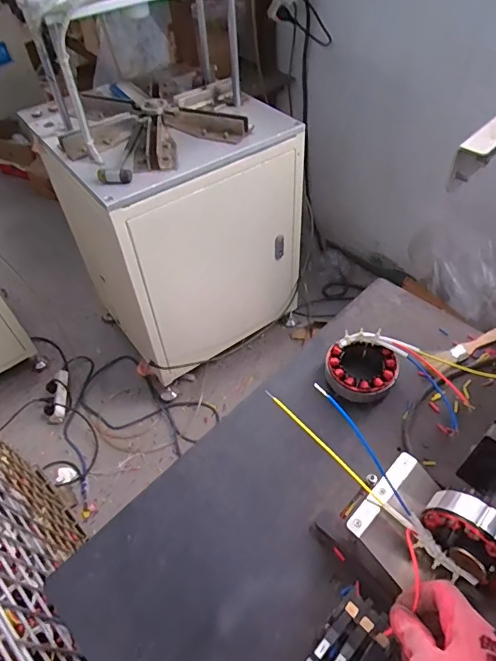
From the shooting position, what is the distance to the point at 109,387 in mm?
1567

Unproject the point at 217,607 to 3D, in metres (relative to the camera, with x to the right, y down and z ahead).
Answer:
(-0.030, 0.270, 0.449)

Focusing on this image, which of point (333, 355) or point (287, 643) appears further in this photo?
point (333, 355)

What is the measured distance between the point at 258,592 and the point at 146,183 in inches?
33.06

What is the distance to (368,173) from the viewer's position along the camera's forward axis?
1.713 m

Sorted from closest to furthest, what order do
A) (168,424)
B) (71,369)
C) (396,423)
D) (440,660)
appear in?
1. (440,660)
2. (396,423)
3. (168,424)
4. (71,369)

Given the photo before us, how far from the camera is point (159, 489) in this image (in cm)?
51.7

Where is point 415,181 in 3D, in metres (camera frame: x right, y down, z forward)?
(0.576, -0.512, 1.583)

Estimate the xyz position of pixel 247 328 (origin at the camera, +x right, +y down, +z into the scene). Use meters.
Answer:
(-0.003, -0.007, 1.506)

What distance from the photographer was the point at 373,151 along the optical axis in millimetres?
1654

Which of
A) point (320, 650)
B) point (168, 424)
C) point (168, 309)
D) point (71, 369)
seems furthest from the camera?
point (71, 369)

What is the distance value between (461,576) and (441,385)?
0.736ft

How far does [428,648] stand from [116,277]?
1338mm

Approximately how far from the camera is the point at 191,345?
139.7cm

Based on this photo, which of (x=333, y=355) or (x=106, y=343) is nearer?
(x=333, y=355)

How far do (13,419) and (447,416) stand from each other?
1337mm

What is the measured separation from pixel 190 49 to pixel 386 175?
0.782 metres

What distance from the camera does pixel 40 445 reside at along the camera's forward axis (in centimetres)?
145.7

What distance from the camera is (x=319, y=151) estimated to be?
177.2 cm

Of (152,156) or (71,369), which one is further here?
(71,369)

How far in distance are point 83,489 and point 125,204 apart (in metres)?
0.841

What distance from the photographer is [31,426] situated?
1.461m

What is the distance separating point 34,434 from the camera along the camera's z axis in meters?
1.461
